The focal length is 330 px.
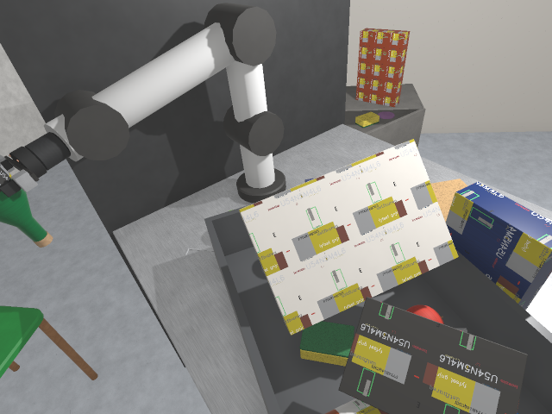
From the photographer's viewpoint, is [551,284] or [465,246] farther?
[551,284]

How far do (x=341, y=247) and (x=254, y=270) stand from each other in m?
0.288

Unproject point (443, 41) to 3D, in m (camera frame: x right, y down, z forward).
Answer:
(1.147, -1.129, 2.277)

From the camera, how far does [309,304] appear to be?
1.675 feet

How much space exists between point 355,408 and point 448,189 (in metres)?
0.541

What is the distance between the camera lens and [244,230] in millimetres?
767

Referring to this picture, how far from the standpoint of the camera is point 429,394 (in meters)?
0.422

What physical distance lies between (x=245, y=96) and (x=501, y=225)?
56.7 centimetres

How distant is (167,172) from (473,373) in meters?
0.802

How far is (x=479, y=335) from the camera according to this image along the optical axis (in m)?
0.585

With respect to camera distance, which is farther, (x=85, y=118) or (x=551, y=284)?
(x=551, y=284)

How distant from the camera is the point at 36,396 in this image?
1359mm

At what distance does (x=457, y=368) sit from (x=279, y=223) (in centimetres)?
30.0

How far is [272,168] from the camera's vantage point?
3.051 ft

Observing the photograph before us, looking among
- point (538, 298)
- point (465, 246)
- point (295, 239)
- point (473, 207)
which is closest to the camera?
point (295, 239)

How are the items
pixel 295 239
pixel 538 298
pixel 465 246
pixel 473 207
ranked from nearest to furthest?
pixel 295 239 → pixel 473 207 → pixel 465 246 → pixel 538 298

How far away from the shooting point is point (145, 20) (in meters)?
0.716

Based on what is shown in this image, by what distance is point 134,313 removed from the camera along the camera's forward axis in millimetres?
1624

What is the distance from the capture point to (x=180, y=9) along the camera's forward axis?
748mm

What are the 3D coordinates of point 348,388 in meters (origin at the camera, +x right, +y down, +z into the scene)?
(0.097, 0.244, 0.448)

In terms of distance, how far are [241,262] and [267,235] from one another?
29.1 cm

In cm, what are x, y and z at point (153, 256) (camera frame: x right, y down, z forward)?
(-30.1, 12.2, 81.6)
